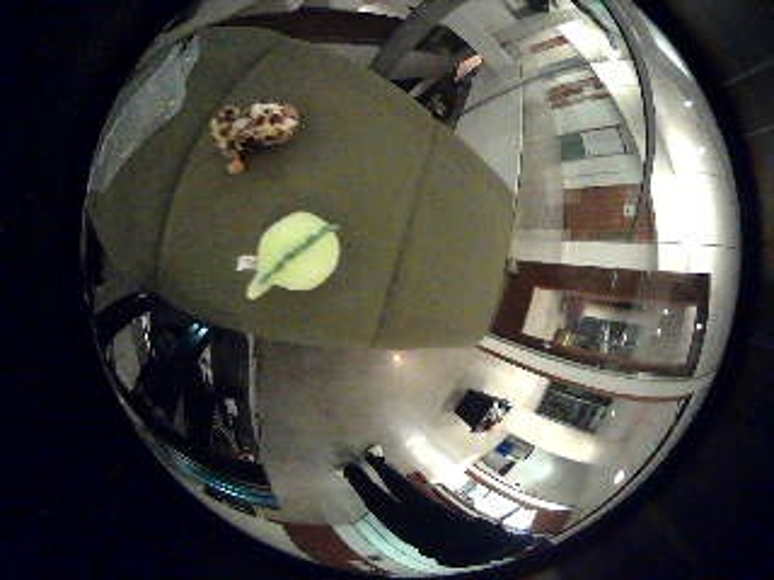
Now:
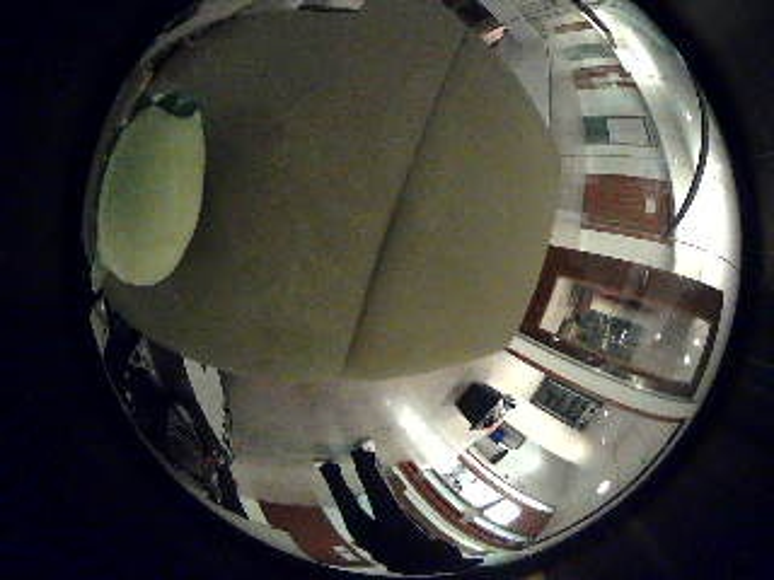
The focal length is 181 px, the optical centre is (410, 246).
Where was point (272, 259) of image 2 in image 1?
[351, 278]
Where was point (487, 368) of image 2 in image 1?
[481, 376]
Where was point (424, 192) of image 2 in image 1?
[413, 245]
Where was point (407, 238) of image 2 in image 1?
[406, 267]
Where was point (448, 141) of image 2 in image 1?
[424, 218]
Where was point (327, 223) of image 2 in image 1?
[373, 262]
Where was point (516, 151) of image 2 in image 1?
[469, 209]
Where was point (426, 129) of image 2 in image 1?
[413, 214]
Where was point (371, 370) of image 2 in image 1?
[389, 338]
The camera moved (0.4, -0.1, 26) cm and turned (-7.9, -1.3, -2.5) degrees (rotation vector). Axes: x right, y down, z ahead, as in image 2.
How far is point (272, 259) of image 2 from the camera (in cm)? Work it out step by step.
Match in image 1: (351, 278)
Lens distortion: too large to triangulate
Estimated depth ≈ 14.5 cm
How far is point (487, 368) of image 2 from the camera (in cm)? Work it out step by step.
Match in image 1: (481, 376)
Lens distortion: too large to triangulate
Estimated depth ≈ 137.7 cm
